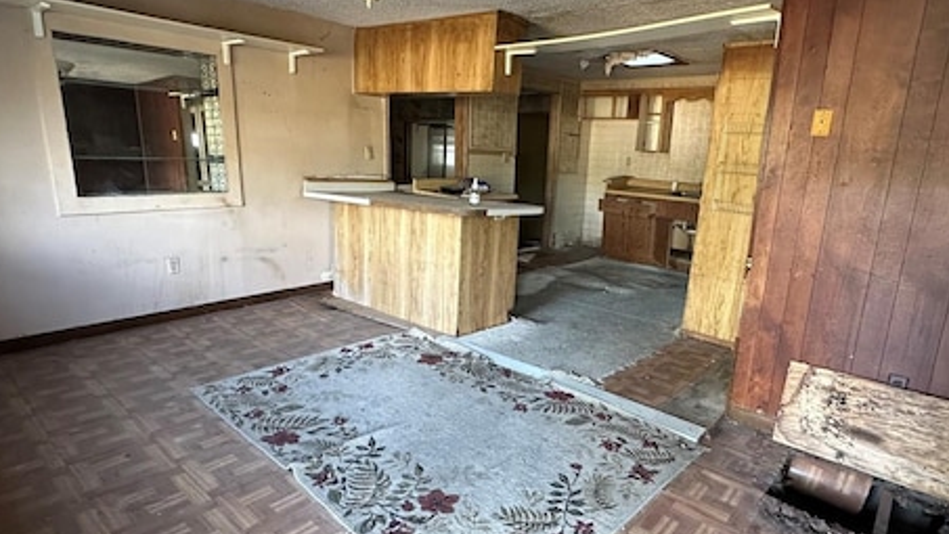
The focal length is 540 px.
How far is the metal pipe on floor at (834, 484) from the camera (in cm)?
236.1
